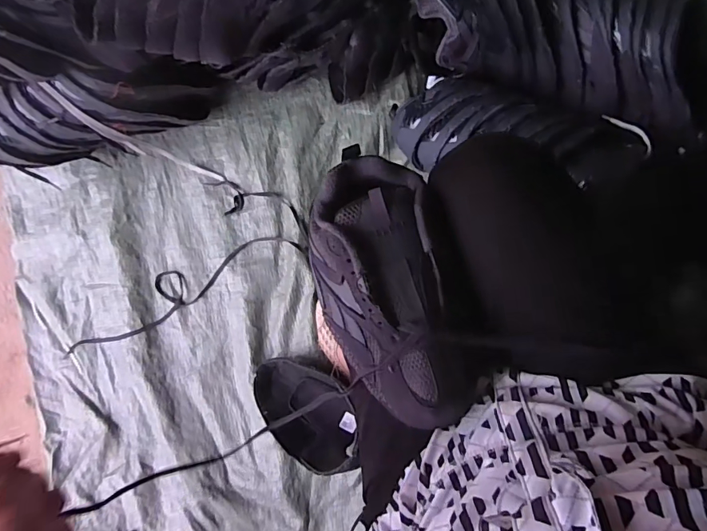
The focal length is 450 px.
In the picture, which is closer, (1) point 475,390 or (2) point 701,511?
(2) point 701,511

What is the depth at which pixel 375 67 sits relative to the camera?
0.709 m

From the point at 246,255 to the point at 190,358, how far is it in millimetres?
217

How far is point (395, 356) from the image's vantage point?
1.221ft

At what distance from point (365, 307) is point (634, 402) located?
220 mm

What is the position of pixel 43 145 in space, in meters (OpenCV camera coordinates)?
(-0.490, -0.192, 0.766)

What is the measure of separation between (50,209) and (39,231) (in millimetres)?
47

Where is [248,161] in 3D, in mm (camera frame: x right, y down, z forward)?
(-187, -187, 829)

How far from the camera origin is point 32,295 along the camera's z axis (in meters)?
0.931

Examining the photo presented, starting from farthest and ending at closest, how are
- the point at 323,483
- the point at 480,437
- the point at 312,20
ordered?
1. the point at 323,483
2. the point at 312,20
3. the point at 480,437

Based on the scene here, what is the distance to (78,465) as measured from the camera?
892 millimetres

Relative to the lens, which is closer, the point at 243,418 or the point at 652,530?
the point at 652,530

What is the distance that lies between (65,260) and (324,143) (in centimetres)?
55.4

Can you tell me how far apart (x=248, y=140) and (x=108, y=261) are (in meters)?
0.345

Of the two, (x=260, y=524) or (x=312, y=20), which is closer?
(x=312, y=20)

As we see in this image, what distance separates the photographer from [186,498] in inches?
32.87

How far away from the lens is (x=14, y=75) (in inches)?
25.33

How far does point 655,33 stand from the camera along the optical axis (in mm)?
551

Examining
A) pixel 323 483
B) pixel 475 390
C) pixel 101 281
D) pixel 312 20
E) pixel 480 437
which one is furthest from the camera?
pixel 101 281

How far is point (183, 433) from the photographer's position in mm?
845

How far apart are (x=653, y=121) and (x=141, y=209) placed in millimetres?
877

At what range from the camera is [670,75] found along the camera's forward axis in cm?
56.3

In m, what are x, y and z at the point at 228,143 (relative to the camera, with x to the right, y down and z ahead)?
(-0.224, -0.221, 0.837)
